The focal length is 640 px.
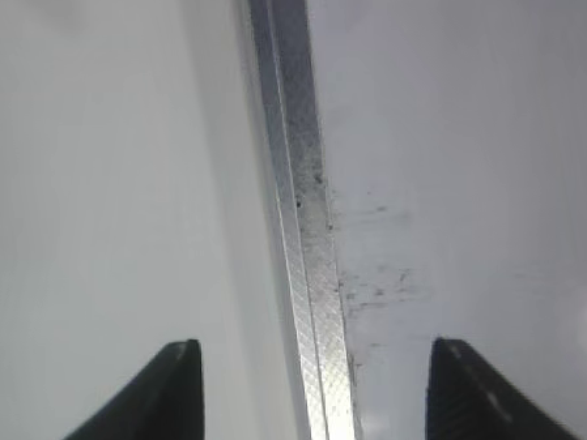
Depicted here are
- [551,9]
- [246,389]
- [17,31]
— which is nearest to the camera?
[17,31]

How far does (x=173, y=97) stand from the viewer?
18.8 centimetres

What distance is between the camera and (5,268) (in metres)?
0.19

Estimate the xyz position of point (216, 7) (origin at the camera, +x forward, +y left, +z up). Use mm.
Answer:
(183, 22, 60)

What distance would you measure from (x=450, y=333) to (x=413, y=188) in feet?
0.19

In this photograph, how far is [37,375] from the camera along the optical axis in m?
0.21

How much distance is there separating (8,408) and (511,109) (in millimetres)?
186

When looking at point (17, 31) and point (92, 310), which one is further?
point (92, 310)

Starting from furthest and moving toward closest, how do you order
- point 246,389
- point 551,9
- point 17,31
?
point 246,389
point 551,9
point 17,31

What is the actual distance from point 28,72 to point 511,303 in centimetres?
17.3

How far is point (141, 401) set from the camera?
0.306ft

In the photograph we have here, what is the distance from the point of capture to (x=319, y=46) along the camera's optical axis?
0.18 metres

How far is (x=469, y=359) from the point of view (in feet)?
0.35

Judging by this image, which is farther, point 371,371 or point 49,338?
point 371,371

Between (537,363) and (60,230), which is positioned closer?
(60,230)

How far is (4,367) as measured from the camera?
0.667 ft

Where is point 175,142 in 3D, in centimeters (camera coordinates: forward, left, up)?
(19.3, 3.5, 2.3)

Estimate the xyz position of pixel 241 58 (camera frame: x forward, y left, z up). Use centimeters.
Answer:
(18.9, 1.5, 4.8)

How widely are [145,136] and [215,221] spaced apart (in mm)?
34

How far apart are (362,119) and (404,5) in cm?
3.5

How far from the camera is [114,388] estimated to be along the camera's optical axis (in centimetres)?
21.4

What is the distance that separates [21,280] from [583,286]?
0.19 m

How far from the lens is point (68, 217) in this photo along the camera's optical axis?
19.3 centimetres
